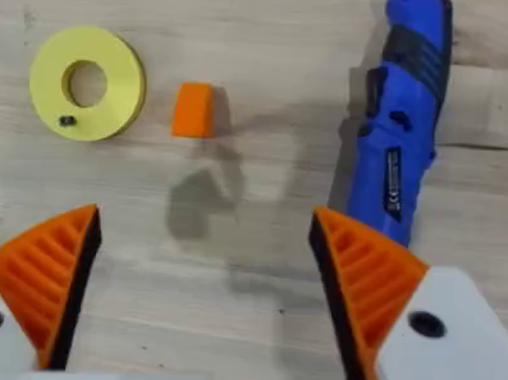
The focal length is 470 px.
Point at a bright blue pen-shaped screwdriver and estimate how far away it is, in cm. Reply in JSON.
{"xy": [403, 109], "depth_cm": 32.1}
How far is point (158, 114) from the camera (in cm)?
37.8
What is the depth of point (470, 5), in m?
0.348
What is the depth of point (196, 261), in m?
0.387
